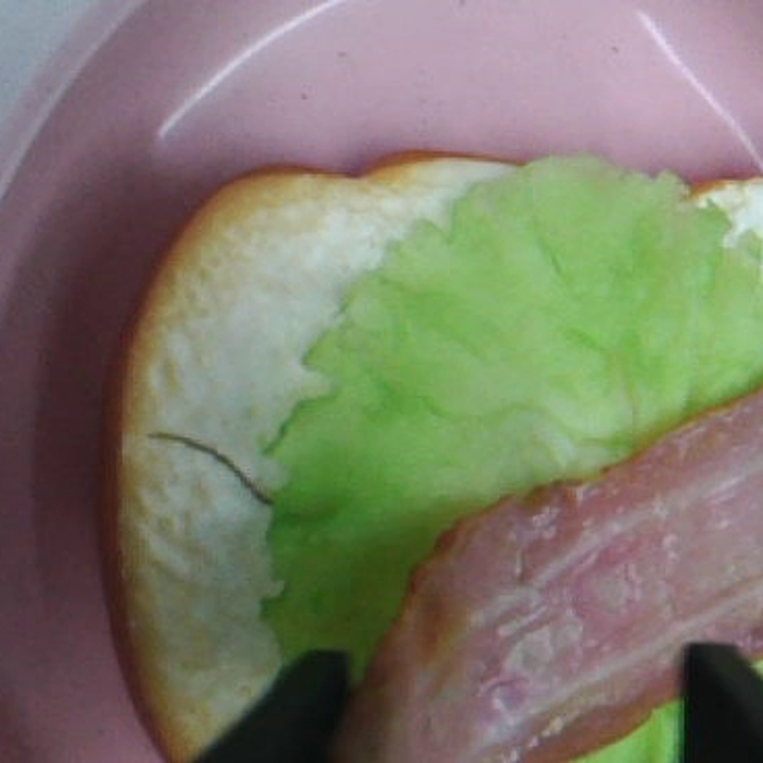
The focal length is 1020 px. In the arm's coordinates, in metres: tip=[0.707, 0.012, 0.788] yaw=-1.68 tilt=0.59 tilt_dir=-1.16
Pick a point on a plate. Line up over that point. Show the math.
Plate: pixel (168, 98)
Where the gripper would land: (462, 692)
Error right in the image ≈ -0.028 m
Error up in the image ≈ 0.076 m
Image right, in the arm's axes = (cos(yaw), sin(yaw)) = (cos(-1.68), sin(-1.68)) = (-0.109, -0.994)
Image up, in the arm's axes = (-sin(yaw), cos(yaw)) = (0.994, -0.109)
Move = error right × image right + error up × image up = -0.028 × (-0.109, -0.994) + 0.076 × (0.994, -0.109) = (0.079, 0.020) m
Goal = tip + move = (0.707, 0.012) + (0.079, 0.020) = (0.786, 0.032) m
Length of the move = √(0.079² + 0.020²) = 0.081 m
Already lined up (within 0.02 m)? 0.081 ≥ 0.02, so no
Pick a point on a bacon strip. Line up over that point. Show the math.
Bacon strip: pixel (550, 612)
Where the gripper would land: (462, 692)
Error right in the image ≈ 0.018 m
Error up in the image ≈ 0.006 m
Image right, in the arm's axes = (cos(yaw), sin(yaw)) = (cos(-1.68), sin(-1.68)) = (-0.109, -0.994)
Image up, in the arm's axes = (-sin(yaw), cos(yaw)) = (0.994, -0.109)
Move = error right × image right + error up × image up = 0.018 × (-0.109, -0.994) + 0.006 × (0.994, -0.109) = (0.004, -0.019) m
Goal = tip + move = (0.707, 0.012) + (0.004, -0.019) = (0.711, -0.007) m
Length of the move = √(0.004² + (-0.019)²) = 0.019 m
Already lined up (within 0.02 m)? 0.019 < 0.02, so yes
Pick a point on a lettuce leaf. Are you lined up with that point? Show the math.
Lettuce leaf: pixel (531, 336)
Where the gripper would land: (462, 692)
Error right in the image ≈ 0.023 m
Error up in the image ≈ 0.046 m
Image right, in the arm's axes = (cos(yaw), sin(yaw)) = (cos(-1.68), sin(-1.68)) = (-0.109, -0.994)
Image up, in the arm's axes = (-sin(yaw), cos(yaw)) = (0.994, -0.109)
Move = error right × image right + error up × image up = 0.023 × (-0.109, -0.994) + 0.046 × (0.994, -0.109) = (0.043, -0.028) m
Goal = tip + move = (0.707, 0.012) + (0.043, -0.028) = (0.750, -0.016) m
Length of the move = √(0.043² + (-0.028)²) = 0.051 m
Lined up (within 0.02 m)? 0.051 ≥ 0.02, so no
